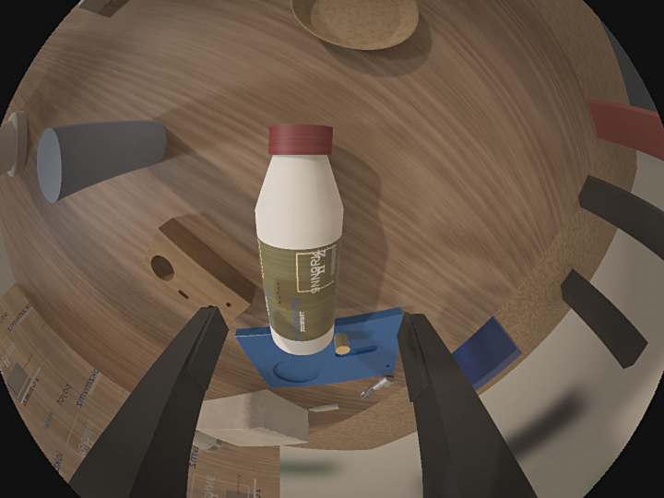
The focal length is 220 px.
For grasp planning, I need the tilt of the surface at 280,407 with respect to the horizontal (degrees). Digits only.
90

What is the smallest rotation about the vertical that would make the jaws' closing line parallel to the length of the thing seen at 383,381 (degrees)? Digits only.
61

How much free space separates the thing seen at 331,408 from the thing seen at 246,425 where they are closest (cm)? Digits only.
0.7

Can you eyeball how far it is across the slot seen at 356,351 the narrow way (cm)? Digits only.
1.1

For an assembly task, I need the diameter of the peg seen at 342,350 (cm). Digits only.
1.2

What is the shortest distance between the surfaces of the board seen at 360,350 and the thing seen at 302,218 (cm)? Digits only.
1.2

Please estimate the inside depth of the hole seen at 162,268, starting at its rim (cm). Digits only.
1.1

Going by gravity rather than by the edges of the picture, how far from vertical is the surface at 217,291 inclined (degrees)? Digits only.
90

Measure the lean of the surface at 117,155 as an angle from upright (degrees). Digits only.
0

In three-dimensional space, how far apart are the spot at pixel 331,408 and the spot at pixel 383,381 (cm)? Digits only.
10.6

